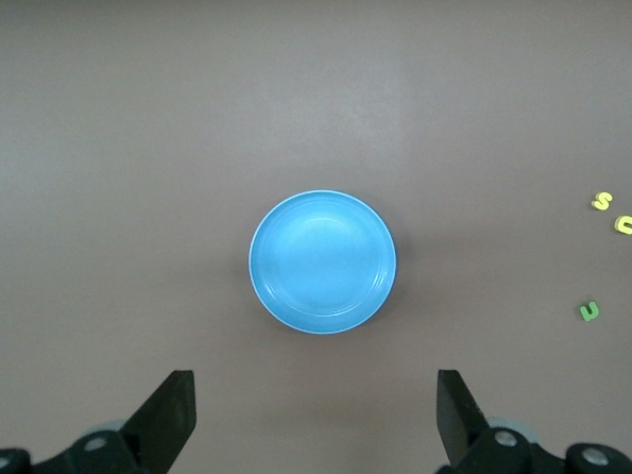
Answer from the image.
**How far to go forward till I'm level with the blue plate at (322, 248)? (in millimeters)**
409 millimeters more.

